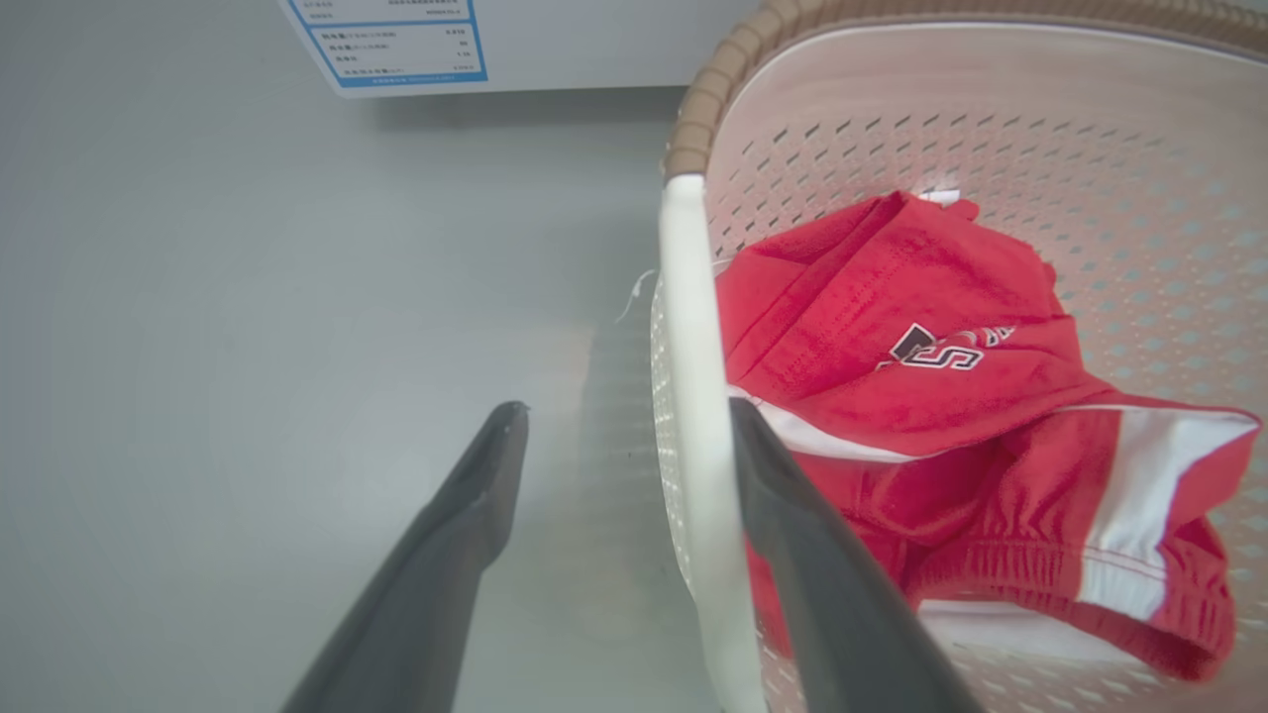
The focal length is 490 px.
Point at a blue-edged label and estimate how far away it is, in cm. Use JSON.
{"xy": [389, 43], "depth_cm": 19.9}
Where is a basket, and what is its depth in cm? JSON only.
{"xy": [1072, 110], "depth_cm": 18.4}
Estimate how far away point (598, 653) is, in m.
0.239
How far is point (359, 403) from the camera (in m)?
0.238
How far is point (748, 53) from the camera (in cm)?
11.5
